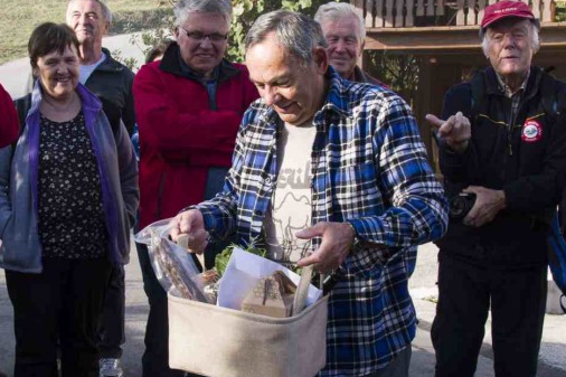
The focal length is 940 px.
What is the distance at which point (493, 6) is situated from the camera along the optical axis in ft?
14.0

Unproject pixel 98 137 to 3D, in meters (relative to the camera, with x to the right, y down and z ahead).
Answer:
(-0.86, -0.24, 4.36)

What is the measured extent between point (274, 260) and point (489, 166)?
155cm

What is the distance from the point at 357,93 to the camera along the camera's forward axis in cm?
294

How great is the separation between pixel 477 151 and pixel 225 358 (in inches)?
83.2

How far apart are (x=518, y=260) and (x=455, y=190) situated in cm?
40

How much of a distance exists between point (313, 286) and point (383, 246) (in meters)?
0.25

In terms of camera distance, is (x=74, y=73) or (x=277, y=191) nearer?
(x=277, y=191)

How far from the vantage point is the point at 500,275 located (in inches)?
162

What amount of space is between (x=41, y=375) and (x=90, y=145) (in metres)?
1.08

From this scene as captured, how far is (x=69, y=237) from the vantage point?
4.23 m

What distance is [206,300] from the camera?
101 inches

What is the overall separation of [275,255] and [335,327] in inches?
11.5

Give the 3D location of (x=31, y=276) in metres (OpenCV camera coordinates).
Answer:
(-1.14, 0.40, 4.22)

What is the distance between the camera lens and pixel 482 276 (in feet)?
13.6

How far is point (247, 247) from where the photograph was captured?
9.60 ft

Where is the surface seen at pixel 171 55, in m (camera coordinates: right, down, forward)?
(-0.50, -0.60, 4.23)

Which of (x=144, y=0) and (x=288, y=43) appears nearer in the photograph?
(x=288, y=43)

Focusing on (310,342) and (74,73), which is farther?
(74,73)

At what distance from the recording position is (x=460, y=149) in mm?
4062

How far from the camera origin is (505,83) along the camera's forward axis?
13.8 feet

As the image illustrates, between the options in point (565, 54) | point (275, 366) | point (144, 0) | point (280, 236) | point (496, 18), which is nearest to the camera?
point (275, 366)

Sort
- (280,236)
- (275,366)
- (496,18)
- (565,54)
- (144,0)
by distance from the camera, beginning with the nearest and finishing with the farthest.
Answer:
1. (275,366)
2. (280,236)
3. (496,18)
4. (565,54)
5. (144,0)
